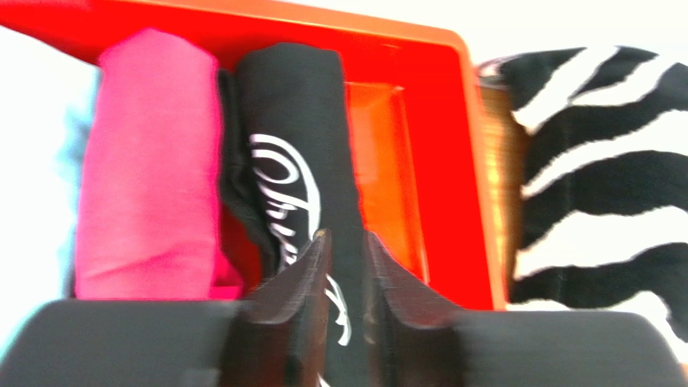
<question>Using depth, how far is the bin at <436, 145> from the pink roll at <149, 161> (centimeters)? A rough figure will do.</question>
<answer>23</answer>
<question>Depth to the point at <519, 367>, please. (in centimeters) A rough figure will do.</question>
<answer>3</answer>
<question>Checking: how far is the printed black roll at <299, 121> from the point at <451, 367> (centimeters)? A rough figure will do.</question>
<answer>21</answer>
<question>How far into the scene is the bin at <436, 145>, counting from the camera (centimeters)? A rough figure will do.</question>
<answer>32</answer>
